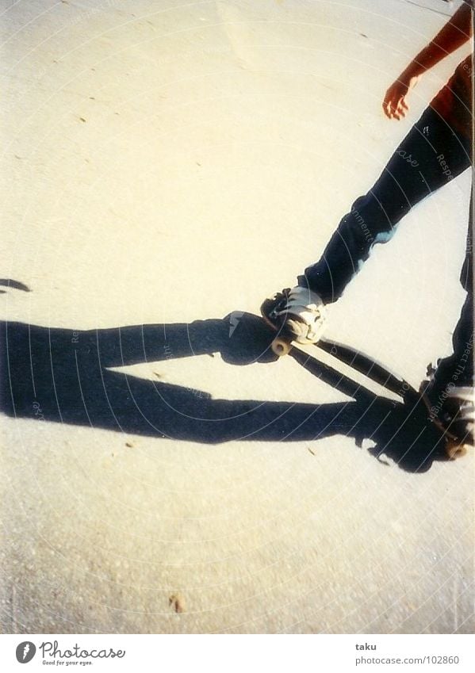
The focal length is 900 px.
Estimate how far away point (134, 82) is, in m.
3.319
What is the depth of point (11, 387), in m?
2.385
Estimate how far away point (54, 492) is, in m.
2.258
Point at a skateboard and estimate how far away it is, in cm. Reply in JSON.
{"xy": [369, 373], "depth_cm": 275.7}
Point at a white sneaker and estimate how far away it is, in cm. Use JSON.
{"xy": [296, 314], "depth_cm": 273.8}
